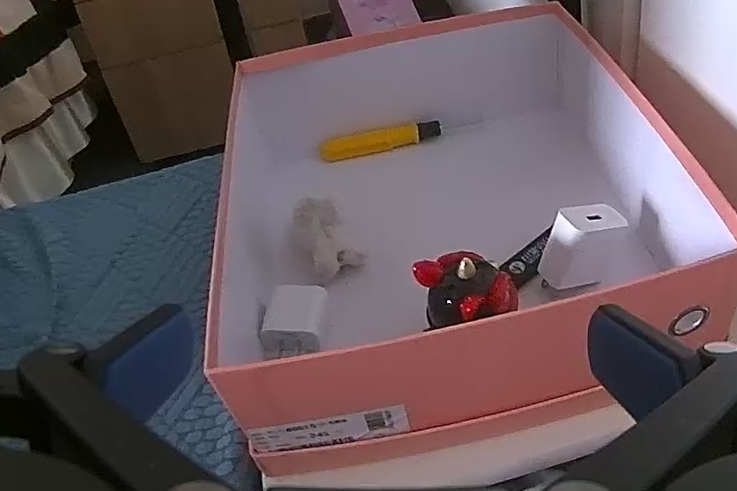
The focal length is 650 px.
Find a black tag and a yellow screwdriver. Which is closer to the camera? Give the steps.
Black tag: at (525, 258), depth ≈ 48.3 cm
Yellow screwdriver: at (376, 141), depth ≈ 62.2 cm
Comparison: 48.3 < 62.2
Closer: black tag
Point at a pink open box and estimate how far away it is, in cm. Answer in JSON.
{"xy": [468, 376], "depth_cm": 33.0}
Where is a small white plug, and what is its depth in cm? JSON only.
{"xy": [294, 316], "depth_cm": 44.4}
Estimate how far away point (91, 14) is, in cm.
108.2
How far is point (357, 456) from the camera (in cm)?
35.7
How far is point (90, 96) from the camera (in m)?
1.29
